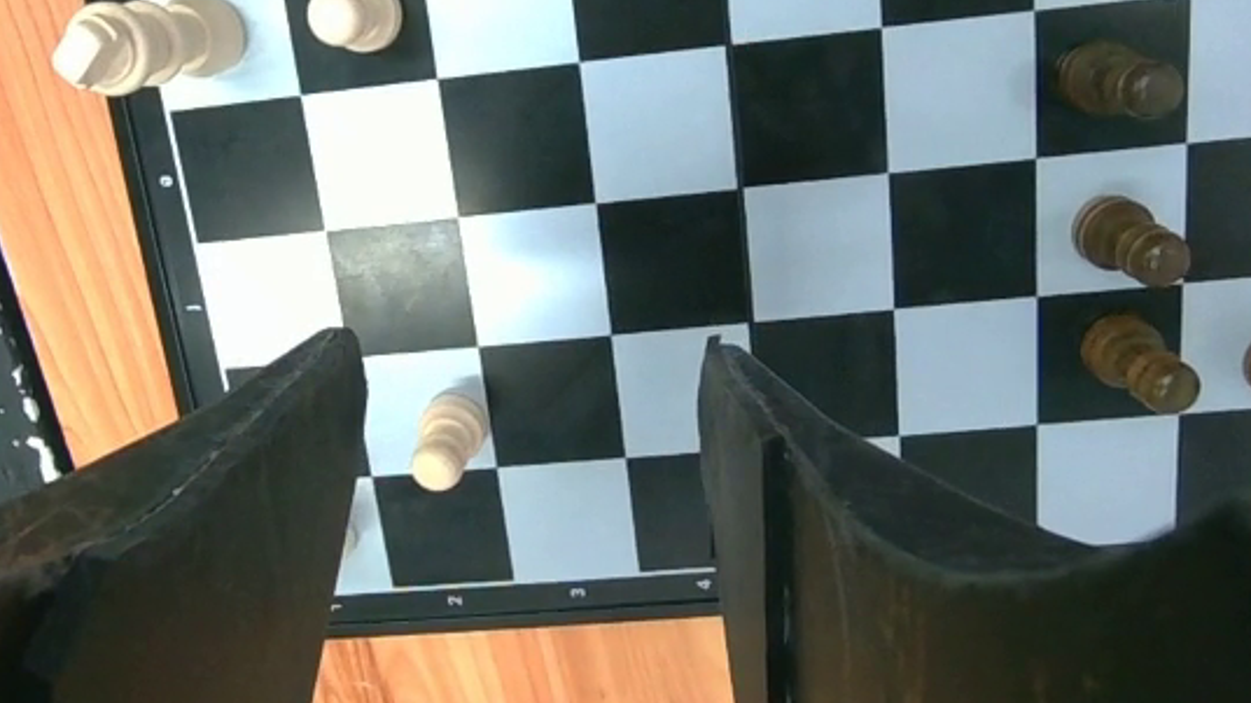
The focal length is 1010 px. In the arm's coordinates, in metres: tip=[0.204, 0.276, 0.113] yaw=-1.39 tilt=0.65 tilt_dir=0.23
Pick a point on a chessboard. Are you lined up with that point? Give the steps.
Chessboard: at (703, 127)
Going straight down, the gripper lands at: (558, 237)
Offset right in the image ≈ 0.032 m
Offset up in the image ≈ 0.025 m
Image right, in the arm's axes = (cos(yaw), sin(yaw)) = (cos(-1.39), sin(-1.39)) = (0.180, -0.984)
Image up, in the arm's axes = (-sin(yaw), cos(yaw)) = (0.984, 0.180)
Move = offset right × image right + offset up × image up = 0.032 × (0.180, -0.984) + 0.025 × (0.984, 0.180) = (0.030, -0.027) m
New position = tip + move = (0.204, 0.276) + (0.030, -0.027) = (0.234, 0.249) m
Length of the move = √(0.030² + (-0.027)²) = 0.040 m
Lined up (within 0.02 m)? 0.040 ≥ 0.02, so no
